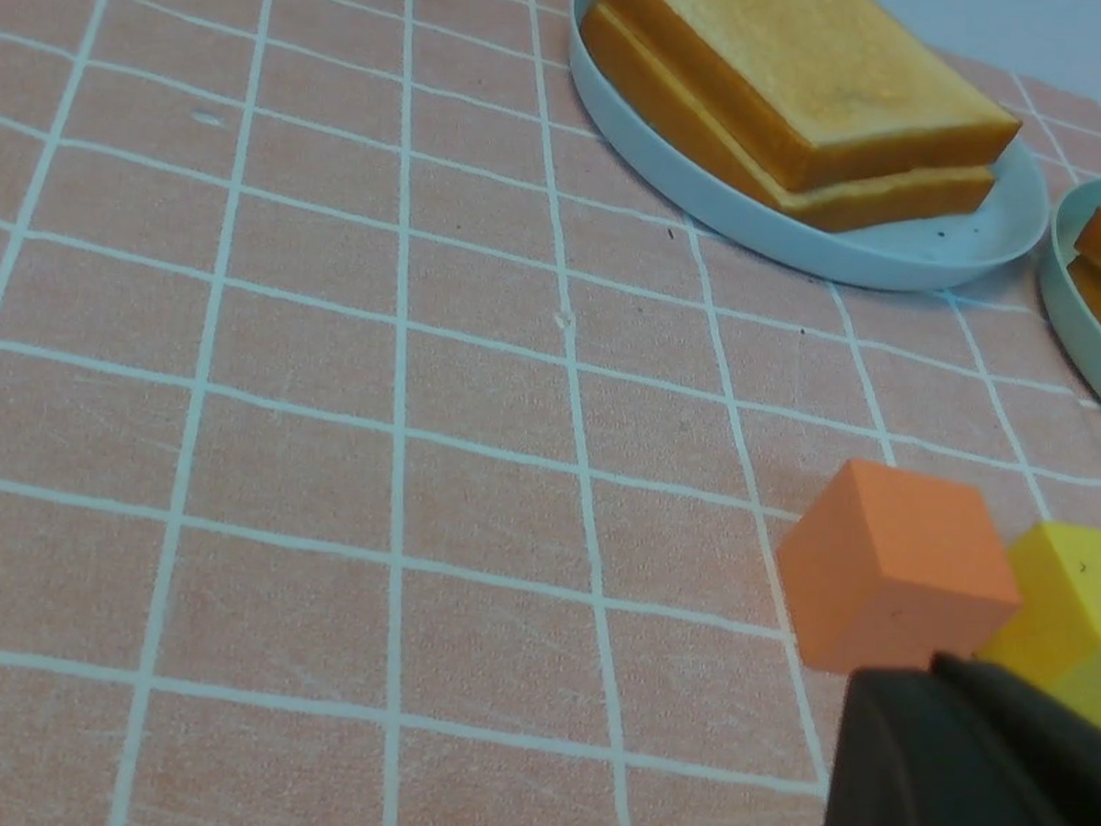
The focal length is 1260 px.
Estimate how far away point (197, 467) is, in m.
0.276
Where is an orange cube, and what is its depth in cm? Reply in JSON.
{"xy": [892, 556], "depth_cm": 27.5}
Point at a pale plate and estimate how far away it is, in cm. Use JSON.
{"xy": [922, 252], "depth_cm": 43.8}
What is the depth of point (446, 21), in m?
0.445
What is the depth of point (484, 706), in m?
0.259
